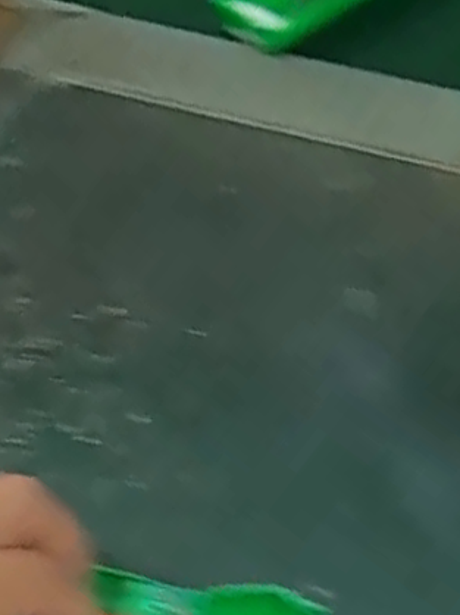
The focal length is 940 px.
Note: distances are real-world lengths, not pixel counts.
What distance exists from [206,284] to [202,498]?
0.281ft

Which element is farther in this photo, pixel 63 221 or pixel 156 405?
pixel 63 221

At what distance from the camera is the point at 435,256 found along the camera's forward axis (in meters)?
0.385

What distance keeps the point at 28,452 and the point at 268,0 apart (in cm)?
21.9

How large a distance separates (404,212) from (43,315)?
6.04 inches

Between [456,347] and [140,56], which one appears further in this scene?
[140,56]

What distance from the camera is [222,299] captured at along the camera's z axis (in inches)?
14.74

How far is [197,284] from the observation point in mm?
379

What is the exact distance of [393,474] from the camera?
0.350 m

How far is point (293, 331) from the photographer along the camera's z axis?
36.8 cm

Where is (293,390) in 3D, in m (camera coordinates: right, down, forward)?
(0.024, 0.032, 0.359)

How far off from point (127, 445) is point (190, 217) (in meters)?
0.100

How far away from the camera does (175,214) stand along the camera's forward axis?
39.5 centimetres

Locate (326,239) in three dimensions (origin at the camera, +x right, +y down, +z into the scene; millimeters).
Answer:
(39, -27, 389)

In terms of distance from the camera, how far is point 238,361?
14.31 inches

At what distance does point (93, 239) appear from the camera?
392 mm

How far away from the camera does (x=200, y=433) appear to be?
1.166 ft

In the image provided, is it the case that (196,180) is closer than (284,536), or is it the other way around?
(284,536)

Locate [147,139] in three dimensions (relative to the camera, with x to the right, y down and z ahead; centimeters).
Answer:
(-3.6, -7.2, 41.6)

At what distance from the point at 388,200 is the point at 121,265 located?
0.114m

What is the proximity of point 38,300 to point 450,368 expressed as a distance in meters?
0.165
